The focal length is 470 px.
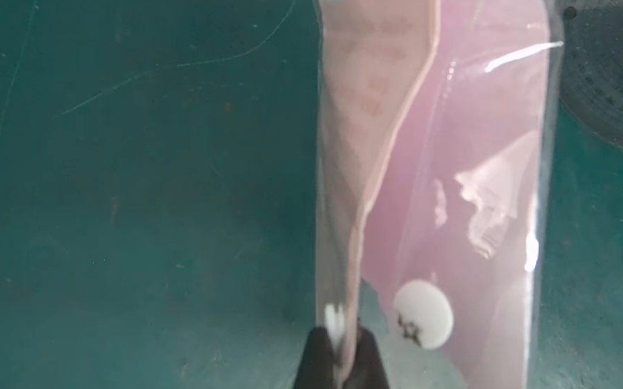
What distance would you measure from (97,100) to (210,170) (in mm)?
54

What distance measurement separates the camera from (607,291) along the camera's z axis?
192 millimetres

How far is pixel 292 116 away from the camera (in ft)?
0.627

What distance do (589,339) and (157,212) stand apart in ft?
0.579

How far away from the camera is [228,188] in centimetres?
19.2

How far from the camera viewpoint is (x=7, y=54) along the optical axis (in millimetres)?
193

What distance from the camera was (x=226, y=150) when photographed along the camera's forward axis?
0.192 m

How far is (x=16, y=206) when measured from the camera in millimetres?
195

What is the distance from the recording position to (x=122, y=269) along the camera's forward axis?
0.194m

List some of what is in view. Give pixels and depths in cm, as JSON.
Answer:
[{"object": "dark protractor", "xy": [611, 37], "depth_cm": 18.9}]

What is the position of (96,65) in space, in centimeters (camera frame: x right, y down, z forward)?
(-8.8, -5.0, 19.2)

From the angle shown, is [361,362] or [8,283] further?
[8,283]

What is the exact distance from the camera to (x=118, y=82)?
19.2 centimetres

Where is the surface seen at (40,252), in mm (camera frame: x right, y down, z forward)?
(-104, 19, 195)

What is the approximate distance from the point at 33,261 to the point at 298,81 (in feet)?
0.397
